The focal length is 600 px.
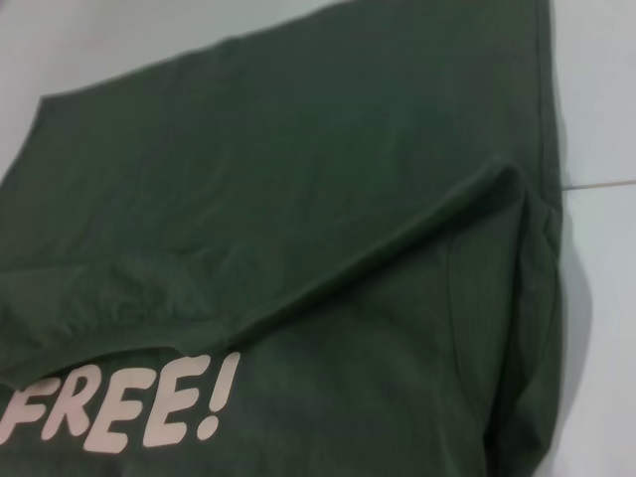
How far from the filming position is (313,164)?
0.423 meters

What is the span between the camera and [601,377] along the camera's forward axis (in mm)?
264

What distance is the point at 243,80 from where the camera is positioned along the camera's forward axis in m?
0.534

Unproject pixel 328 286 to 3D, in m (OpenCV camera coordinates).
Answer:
(0.003, 0.026, 0.344)

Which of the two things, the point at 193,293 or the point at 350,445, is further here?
the point at 193,293

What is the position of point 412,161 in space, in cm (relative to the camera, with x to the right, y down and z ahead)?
(5.6, -5.0, 38.0)

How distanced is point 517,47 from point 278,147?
18.2cm

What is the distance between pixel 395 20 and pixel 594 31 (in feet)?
0.526

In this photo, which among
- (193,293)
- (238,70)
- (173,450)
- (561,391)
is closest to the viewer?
(561,391)

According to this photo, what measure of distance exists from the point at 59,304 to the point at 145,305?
86 mm

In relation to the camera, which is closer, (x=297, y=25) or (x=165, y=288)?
(x=165, y=288)

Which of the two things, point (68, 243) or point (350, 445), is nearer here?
point (350, 445)

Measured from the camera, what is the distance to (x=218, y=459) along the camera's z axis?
315 millimetres

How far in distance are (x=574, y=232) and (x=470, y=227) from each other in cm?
5.2

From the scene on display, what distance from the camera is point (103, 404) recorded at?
0.370 m

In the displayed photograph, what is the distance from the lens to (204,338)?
1.205ft

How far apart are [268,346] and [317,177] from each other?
12.7 cm

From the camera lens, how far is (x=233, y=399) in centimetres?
33.2

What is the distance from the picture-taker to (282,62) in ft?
1.728

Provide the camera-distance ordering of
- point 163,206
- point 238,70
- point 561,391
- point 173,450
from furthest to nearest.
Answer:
point 238,70
point 163,206
point 173,450
point 561,391

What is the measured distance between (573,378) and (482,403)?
1.64 inches

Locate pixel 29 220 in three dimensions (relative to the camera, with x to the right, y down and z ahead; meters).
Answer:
(-0.262, -0.018, 0.542)

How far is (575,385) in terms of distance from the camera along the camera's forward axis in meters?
0.266
